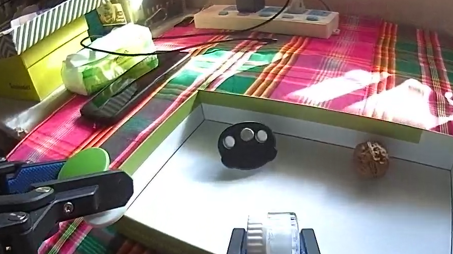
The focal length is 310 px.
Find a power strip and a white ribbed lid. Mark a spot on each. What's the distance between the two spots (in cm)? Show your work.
Power strip: pixel (219, 17), depth ≈ 50.0 cm
White ribbed lid: pixel (272, 235), depth ≈ 10.4 cm
Gap in the image plane ≈ 29.2 cm
Depth gap = 50.0 − 10.4 = 39.6 cm
Total distance = √(gap in the image plane² + depth gap²) = √(29.2² + 39.6²) = 49.2 cm
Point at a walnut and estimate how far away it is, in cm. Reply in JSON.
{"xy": [370, 157], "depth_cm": 22.0}
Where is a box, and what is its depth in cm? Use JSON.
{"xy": [401, 232], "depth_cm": 19.5}
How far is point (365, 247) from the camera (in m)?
0.191
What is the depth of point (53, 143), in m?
0.306
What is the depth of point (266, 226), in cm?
10.7
